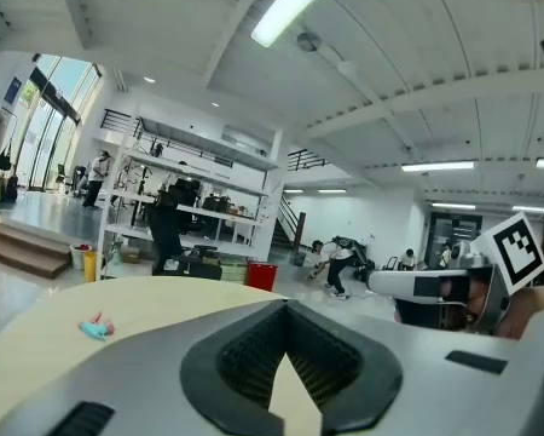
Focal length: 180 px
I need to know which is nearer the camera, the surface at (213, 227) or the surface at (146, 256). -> The surface at (146, 256).
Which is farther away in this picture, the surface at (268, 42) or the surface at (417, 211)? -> The surface at (417, 211).
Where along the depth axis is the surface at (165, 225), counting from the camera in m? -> 1.49 metres.
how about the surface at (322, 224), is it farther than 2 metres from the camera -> Yes.
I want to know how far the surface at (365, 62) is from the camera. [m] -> 1.39 metres.
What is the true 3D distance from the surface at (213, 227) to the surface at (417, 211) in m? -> 5.59 metres.
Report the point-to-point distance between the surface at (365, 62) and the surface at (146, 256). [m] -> 3.42 metres.
